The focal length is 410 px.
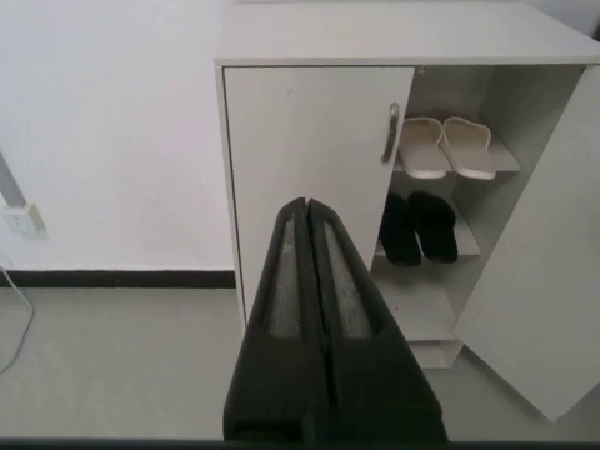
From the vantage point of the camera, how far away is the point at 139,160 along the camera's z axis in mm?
1028

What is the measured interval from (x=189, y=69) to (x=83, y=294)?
0.850 meters

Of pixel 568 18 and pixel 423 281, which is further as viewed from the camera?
pixel 423 281

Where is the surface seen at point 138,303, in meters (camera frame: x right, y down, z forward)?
(-0.528, 0.254, 1.293)

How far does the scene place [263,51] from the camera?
0.581 meters

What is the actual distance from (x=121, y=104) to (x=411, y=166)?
66.4cm

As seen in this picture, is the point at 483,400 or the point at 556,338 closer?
the point at 556,338

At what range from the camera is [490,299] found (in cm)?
95.2

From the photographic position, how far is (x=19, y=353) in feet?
3.775

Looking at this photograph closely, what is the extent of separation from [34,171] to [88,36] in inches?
16.28

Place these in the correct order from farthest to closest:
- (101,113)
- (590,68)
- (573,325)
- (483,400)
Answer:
(483,400), (101,113), (573,325), (590,68)

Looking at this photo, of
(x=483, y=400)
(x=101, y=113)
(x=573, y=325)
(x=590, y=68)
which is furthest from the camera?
(x=483, y=400)

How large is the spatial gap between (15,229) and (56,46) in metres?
0.575

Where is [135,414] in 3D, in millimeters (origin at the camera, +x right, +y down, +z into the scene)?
(-437, 502, 1047)

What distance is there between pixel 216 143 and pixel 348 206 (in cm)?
41.6

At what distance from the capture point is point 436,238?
100.0cm

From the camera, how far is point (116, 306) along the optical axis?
4.192ft

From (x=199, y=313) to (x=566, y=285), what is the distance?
0.967 meters

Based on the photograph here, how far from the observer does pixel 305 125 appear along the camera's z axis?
646mm

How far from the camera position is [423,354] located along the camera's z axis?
3.933 feet

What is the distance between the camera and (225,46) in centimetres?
58.8

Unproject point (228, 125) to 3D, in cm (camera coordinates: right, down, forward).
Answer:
(-11.1, -15.1, 61.8)

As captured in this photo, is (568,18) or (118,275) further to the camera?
(118,275)
